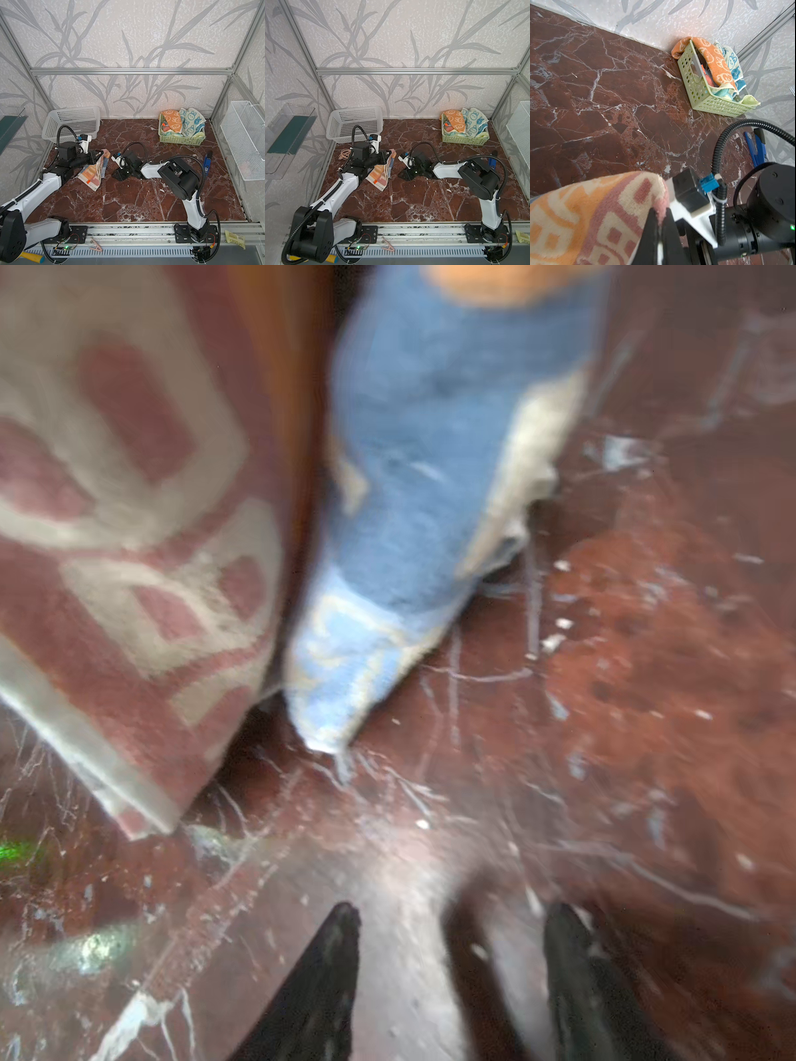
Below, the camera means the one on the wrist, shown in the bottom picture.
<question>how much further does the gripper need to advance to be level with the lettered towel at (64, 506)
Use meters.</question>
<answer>Depth-wise, along the approach, the lettered towel at (64, 506) lies in front of the fingers by 0.009 meters.</answer>
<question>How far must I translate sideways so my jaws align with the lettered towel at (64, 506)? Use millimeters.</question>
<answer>Measured sideways from the fingers, the position of the lettered towel at (64, 506) is 55 millimeters left.</answer>
